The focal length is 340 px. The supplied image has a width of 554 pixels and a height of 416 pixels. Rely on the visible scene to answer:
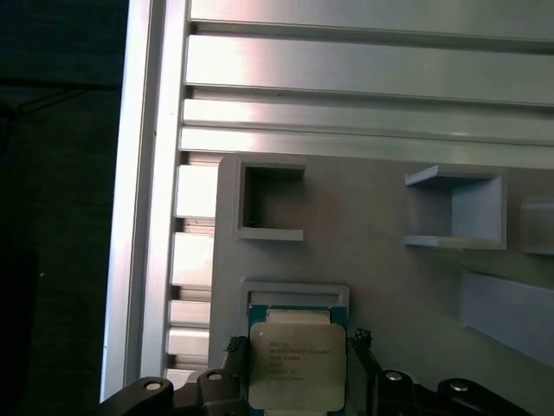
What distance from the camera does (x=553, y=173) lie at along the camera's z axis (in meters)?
0.199

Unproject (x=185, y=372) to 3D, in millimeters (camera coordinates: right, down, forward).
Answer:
(-52, 93, 198)

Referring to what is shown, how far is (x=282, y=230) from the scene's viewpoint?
0.156m

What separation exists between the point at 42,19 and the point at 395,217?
1.345 meters

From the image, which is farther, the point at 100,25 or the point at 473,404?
the point at 100,25

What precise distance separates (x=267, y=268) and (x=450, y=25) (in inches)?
7.22

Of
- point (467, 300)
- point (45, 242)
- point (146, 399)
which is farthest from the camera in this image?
point (45, 242)

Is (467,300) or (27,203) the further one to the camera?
(27,203)

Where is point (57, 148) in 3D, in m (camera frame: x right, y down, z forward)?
(-0.676, -0.198, 1.051)

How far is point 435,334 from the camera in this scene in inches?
7.60

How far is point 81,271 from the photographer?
1030 mm

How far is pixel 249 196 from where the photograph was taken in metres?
0.184

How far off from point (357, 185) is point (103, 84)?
1.003 meters

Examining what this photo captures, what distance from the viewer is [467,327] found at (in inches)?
7.59

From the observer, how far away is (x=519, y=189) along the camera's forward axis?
197 millimetres

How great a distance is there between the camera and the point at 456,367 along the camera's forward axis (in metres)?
0.193

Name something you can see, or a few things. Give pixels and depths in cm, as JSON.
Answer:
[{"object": "cpu", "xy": [296, 365], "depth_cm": 15.0}]
